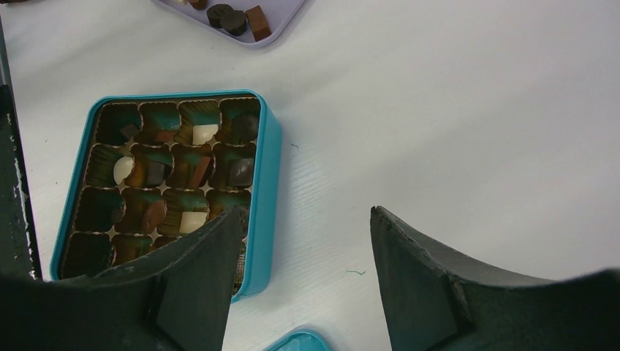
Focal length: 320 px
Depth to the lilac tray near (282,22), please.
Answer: 14.1 in
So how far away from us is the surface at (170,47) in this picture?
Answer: 15.3 in
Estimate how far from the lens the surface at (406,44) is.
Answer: 13.1 in
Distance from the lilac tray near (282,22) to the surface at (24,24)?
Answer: 15.2 in
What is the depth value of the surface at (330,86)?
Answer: 13.2 in
